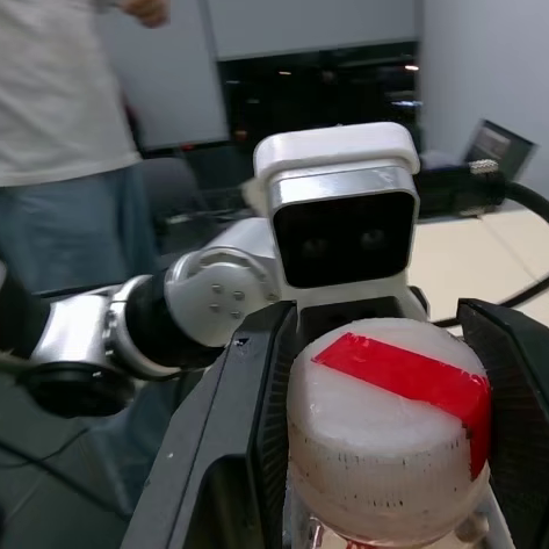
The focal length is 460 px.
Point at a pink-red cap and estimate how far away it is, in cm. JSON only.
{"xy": [387, 417], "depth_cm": 7.5}
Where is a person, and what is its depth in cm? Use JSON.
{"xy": [47, 95], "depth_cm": 85.5}
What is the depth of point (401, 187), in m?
0.120
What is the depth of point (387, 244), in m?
0.135
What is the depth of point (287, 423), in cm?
8.2
